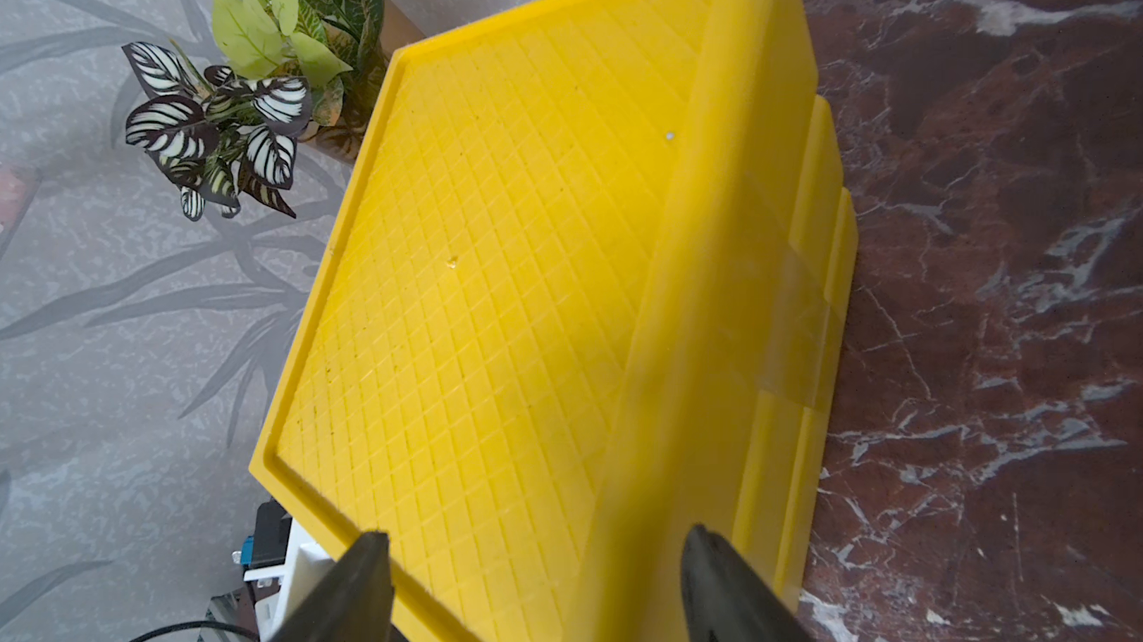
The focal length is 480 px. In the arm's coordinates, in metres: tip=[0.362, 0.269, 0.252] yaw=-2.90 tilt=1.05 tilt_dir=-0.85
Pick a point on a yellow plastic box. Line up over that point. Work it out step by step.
Yellow plastic box: at (558, 381)
Spot straight below the gripper: (587, 547)
Offset right in the image ~ -0.010 m
Offset up in the image ~ 0.036 m
Image right, in the arm's axes = (cos(yaw), sin(yaw)) = (cos(-2.90), sin(-2.90)) = (-0.971, -0.239)
Image up, in the arm's axes = (-sin(yaw), cos(yaw)) = (0.239, -0.971)
Move = offset right * image right + offset up * image up = -0.010 * (-0.971, -0.239) + 0.036 * (0.239, -0.971) = (0.018, -0.033) m
Target = tip + move = (0.362, 0.269) + (0.018, -0.033) = (0.380, 0.236) m
Length of the move = sqrt(0.018**2 + (-0.033)**2) = 0.038 m
Lined up before moving (within 0.02 m)? 0.038 >= 0.02, so no
